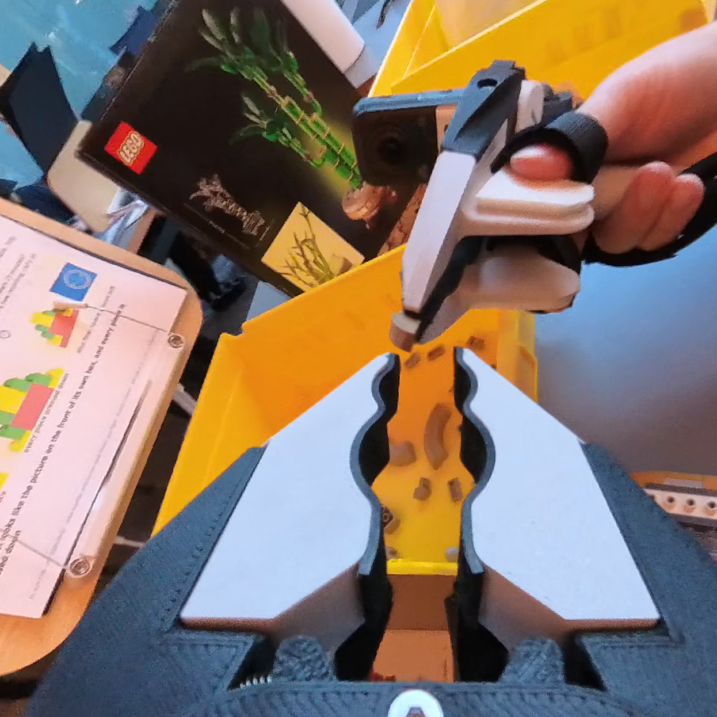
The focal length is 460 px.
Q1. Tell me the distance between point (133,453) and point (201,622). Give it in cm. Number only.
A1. 36.5

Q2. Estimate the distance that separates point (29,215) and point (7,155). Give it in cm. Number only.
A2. 413.0

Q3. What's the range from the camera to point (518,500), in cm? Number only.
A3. 7.6

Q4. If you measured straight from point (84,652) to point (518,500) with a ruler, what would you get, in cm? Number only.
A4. 6.6

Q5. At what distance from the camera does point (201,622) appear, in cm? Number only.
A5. 6.5

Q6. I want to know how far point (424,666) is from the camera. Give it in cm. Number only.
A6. 27.4

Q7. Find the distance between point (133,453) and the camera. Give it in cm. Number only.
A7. 39.6

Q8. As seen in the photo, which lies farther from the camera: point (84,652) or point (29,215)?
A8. point (29,215)

